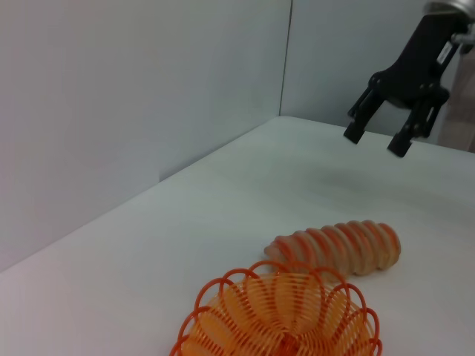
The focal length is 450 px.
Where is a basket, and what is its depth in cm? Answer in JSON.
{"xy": [280, 313], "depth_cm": 36.4}
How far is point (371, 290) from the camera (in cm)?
42.9
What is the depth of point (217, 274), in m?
0.44
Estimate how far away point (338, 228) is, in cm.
45.7
